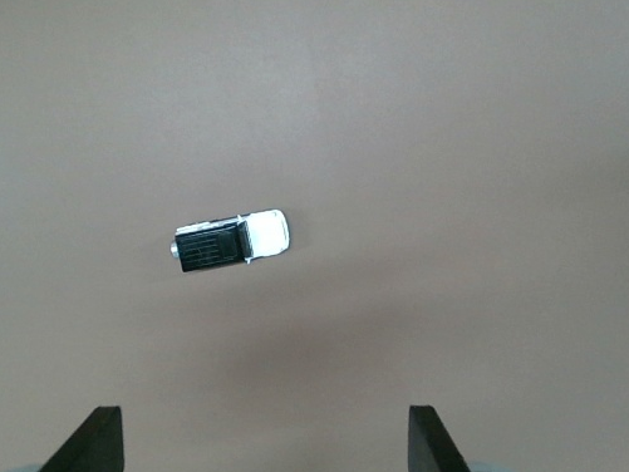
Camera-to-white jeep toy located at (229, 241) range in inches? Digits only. 21.0
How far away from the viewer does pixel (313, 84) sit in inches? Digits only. 21.6
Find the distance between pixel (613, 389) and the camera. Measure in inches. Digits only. 24.4
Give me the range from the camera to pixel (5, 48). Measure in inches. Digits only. 20.7
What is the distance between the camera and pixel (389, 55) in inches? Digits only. 21.5
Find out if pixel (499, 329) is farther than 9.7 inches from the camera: Yes.
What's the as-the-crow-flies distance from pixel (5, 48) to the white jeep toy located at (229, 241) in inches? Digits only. 13.1
